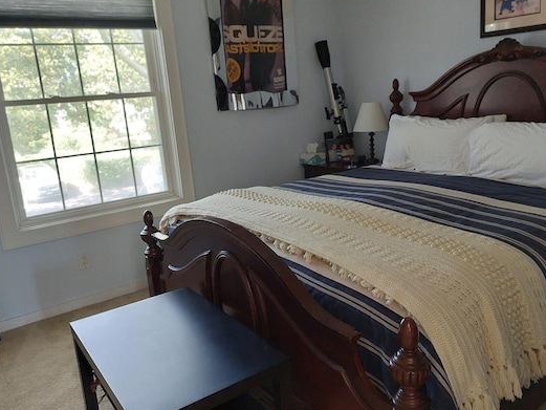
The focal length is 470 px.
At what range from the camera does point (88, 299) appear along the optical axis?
3123 mm

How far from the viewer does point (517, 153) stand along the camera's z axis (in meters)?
2.39

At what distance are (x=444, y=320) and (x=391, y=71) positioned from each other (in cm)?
286

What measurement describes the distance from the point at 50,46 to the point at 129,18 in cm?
50

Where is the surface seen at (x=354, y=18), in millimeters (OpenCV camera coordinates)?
(683, -1554, 3883)

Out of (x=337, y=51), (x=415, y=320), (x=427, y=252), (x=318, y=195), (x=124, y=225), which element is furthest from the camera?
(x=337, y=51)

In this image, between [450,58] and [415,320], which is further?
[450,58]

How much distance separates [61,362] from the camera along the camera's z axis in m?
2.50

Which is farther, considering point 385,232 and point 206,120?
point 206,120

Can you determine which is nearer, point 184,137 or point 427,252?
point 427,252

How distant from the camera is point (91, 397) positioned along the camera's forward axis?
6.64 feet

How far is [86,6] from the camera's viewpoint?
2.86 meters

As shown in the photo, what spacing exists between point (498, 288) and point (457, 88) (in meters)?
2.13

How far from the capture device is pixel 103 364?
5.00ft

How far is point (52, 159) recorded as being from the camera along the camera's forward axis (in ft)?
9.75

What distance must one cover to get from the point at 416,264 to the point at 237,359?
0.62 meters

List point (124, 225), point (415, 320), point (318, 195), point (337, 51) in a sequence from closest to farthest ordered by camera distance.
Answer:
point (415, 320) → point (318, 195) → point (124, 225) → point (337, 51)

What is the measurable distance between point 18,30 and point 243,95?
1.47 meters

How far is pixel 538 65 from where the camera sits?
2.68 m

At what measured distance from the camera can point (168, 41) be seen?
316 cm

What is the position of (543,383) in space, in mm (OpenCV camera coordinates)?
(934, 615, 1581)

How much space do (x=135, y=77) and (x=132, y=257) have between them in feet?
3.99

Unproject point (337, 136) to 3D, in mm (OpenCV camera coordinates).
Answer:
(570, -595, 4084)
